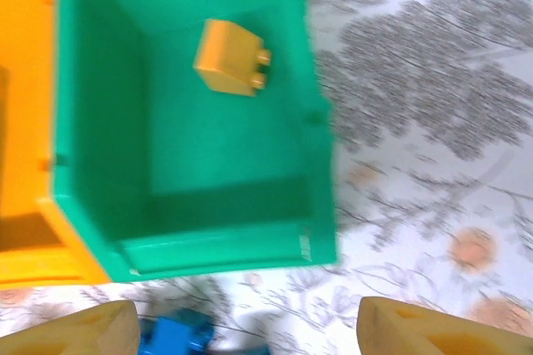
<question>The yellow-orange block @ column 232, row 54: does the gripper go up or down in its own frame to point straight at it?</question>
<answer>up</answer>
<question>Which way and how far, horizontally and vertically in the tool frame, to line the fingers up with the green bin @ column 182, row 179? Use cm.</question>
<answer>left 3.8, down 2.3</answer>
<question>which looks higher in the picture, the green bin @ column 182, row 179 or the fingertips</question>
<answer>the green bin @ column 182, row 179</answer>
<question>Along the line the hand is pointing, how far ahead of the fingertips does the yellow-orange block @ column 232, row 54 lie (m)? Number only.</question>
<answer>0.147</answer>
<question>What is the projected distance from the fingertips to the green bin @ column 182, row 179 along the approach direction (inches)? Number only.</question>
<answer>5.3</answer>
